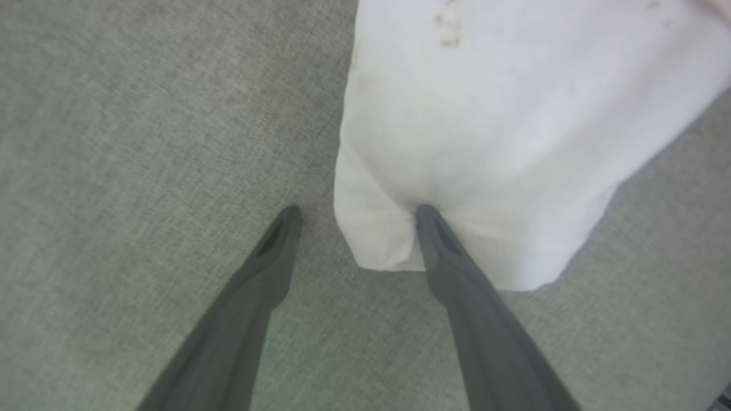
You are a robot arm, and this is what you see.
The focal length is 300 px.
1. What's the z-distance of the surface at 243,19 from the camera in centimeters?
8 cm, roughly.
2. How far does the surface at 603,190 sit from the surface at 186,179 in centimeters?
13 cm
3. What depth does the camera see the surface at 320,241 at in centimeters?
Looks like 9 cm.
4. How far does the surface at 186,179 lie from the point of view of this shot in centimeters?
Around 9 cm.
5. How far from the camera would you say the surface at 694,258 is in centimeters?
Its depth is about 11 cm.
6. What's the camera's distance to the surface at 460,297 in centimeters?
7 cm.
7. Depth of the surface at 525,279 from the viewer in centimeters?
The surface at 525,279 sits about 10 cm away.
